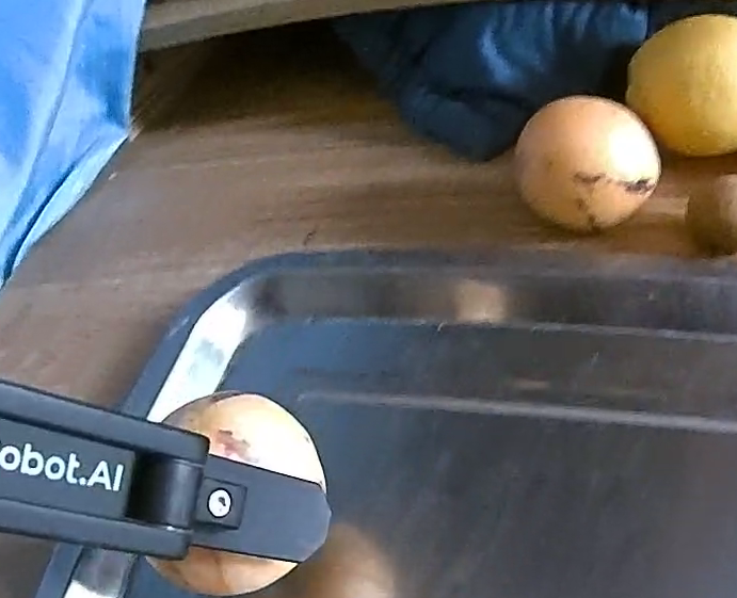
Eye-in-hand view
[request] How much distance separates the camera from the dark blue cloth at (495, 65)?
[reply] Approx. 31.6 centimeters
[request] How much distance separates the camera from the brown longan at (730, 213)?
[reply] Approx. 23.4 centimeters
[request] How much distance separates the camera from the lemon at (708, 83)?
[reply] Approx. 25.5 centimeters
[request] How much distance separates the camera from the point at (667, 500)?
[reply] Approx. 18.7 centimeters
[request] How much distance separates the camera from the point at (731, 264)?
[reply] Approx. 22.3 centimeters
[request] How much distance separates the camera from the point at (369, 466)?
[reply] Approx. 22.5 centimeters
